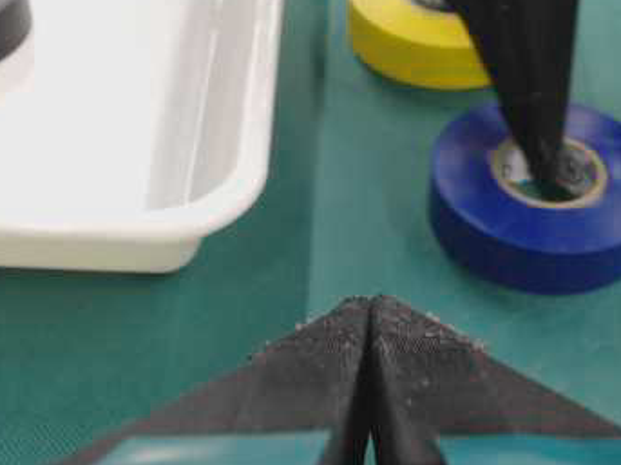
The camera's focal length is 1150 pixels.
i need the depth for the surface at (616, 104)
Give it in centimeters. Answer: 38.9 cm, roughly.
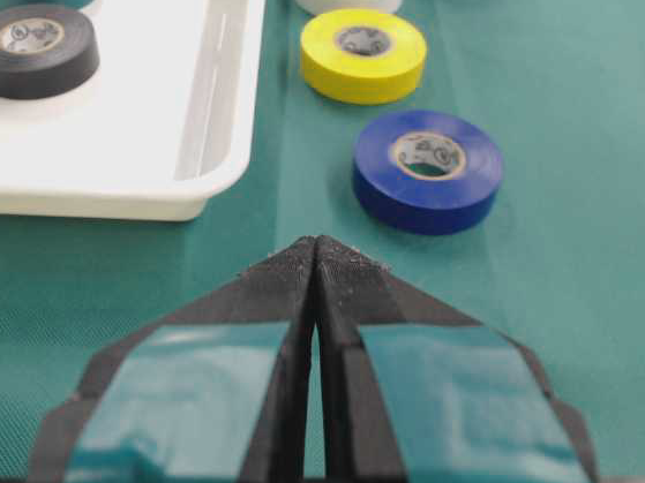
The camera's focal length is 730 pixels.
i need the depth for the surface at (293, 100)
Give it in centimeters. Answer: 38.8 cm, roughly.
